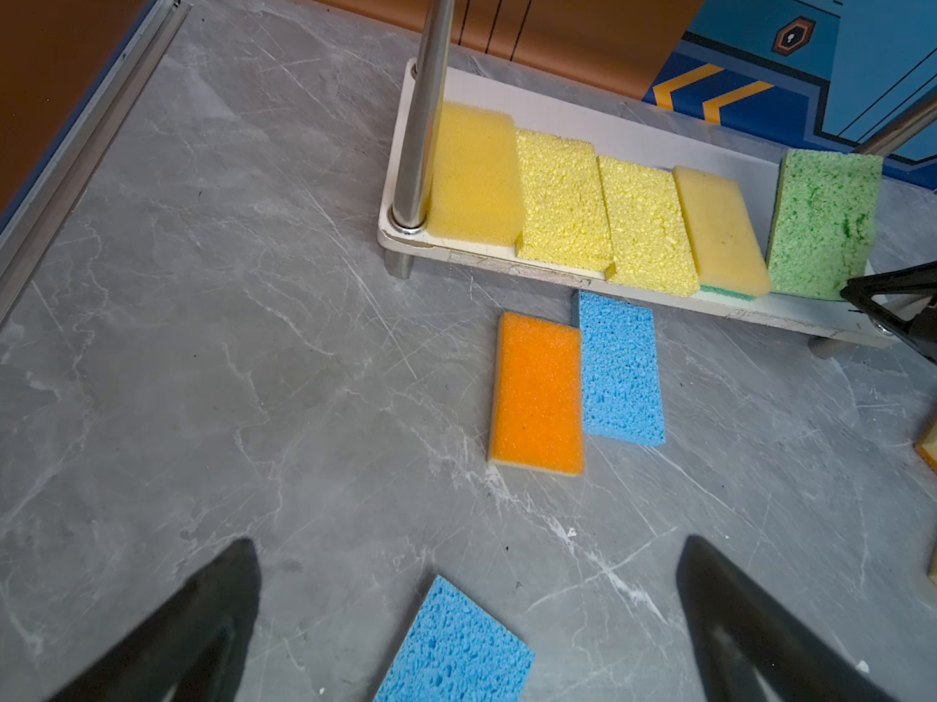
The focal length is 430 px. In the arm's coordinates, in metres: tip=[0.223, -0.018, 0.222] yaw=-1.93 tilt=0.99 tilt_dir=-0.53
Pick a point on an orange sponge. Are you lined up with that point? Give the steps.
Orange sponge: pixel (535, 424)
Spot straight below the gripper: (383, 569)
Error right in the image ≈ 0.103 m
Error up in the image ≈ 0.089 m
Image right, in the arm's axes = (cos(yaw), sin(yaw)) = (cos(-1.93), sin(-1.93)) = (-0.352, -0.936)
Image up, in the arm's axes = (-sin(yaw), cos(yaw)) = (0.936, -0.352)
Move = error right · image right + error up · image up = 0.103 · (-0.352, -0.936) + 0.089 · (0.936, -0.352) = (0.047, -0.128) m
Goal = tip + move = (0.223, -0.018) + (0.047, -0.128) = (0.270, -0.146) m
Length of the move = √(0.047² + (-0.128)²) = 0.136 m
Lined up (within 0.02 m)? 0.136 ≥ 0.02, so no
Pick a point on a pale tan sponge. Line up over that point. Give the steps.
Pale tan sponge: pixel (475, 211)
Spot straight below the gripper: (383, 569)
Error right in the image ≈ 0.038 m
Error up in the image ≈ 0.211 m
Image right, in the arm's axes = (cos(yaw), sin(yaw)) = (cos(-1.93), sin(-1.93)) = (-0.352, -0.936)
Image up, in the arm's axes = (-sin(yaw), cos(yaw)) = (0.936, -0.352)
Move = error right · image right + error up · image up = 0.038 · (-0.352, -0.936) + 0.211 · (0.936, -0.352) = (0.184, -0.110) m
Goal = tip + move = (0.223, -0.018) + (0.184, -0.110) = (0.407, -0.128) m
Length of the move = √(0.184² + (-0.110)²) = 0.214 m
Lined up to begin with (within 0.02 m)? 0.214 ≥ 0.02, so no
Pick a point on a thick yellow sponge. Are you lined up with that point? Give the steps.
Thick yellow sponge: pixel (565, 235)
Spot straight below the gripper: (383, 569)
Error right in the image ≈ 0.113 m
Error up in the image ≈ 0.211 m
Image right, in the arm's axes = (cos(yaw), sin(yaw)) = (cos(-1.93), sin(-1.93)) = (-0.352, -0.936)
Image up, in the arm's axes = (-sin(yaw), cos(yaw)) = (0.936, -0.352)
Move = error right · image right + error up · image up = 0.113 · (-0.352, -0.936) + 0.211 · (0.936, -0.352) = (0.158, -0.180) m
Goal = tip + move = (0.223, -0.018) + (0.158, -0.180) = (0.381, -0.198) m
Length of the move = √(0.158² + (-0.180)²) = 0.240 m
Lined up (within 0.02 m)? 0.240 ≥ 0.02, so no
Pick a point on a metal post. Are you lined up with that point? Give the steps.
Metal post: pixel (412, 195)
Spot straight below the gripper: (383, 569)
Error right in the image ≈ -0.008 m, after correcting for the viewing angle (in raw pixels, the point is right of the landing spot)
Error up in the image ≈ 0.206 m
Image right, in the arm's axes = (cos(yaw), sin(yaw)) = (cos(-1.93), sin(-1.93)) = (-0.352, -0.936)
Image up, in the arm's axes = (-sin(yaw), cos(yaw)) = (0.936, -0.352)
Move = error right · image right + error up · image up = -0.008 · (-0.352, -0.936) + 0.206 · (0.936, -0.352) = (0.196, -0.065) m
Goal = tip + move = (0.223, -0.018) + (0.196, -0.065) = (0.419, -0.083) m
Length of the move = √(0.196² + (-0.065)²) = 0.206 m
Lined up (within 0.02 m)? 0.206 ≥ 0.02, so no
